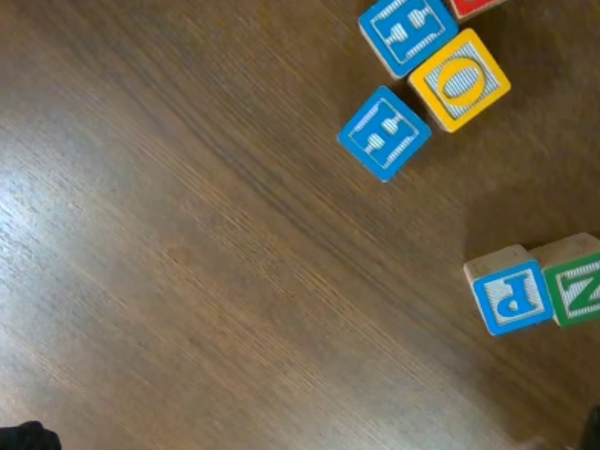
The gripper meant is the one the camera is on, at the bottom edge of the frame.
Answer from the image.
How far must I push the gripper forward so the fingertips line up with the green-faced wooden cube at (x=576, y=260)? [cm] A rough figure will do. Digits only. 13
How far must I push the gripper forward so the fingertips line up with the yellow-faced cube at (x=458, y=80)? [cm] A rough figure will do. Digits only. 15
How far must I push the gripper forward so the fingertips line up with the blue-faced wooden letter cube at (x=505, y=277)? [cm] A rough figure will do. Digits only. 13
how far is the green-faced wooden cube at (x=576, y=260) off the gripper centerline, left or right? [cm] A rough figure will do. right: 12
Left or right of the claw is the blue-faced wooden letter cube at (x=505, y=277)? right
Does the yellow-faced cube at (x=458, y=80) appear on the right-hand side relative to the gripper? Yep
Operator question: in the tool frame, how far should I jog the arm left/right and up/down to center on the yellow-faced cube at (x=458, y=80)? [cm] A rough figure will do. right: 6 / up: 5
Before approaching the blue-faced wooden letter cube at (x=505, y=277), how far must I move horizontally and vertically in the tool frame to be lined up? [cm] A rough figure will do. right: 9 / down: 3
